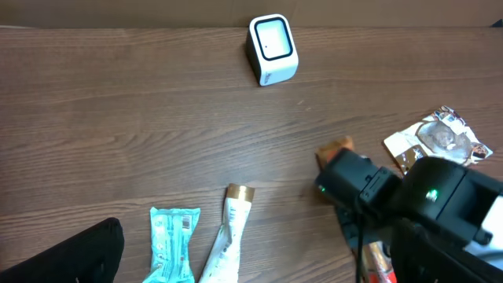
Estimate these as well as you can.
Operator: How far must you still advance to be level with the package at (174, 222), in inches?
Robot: Roughly 10.3 inches ahead of the tips.
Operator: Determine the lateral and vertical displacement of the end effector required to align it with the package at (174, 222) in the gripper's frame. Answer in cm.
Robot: Move 13.6 centimeters to the left and 24.6 centimeters down.
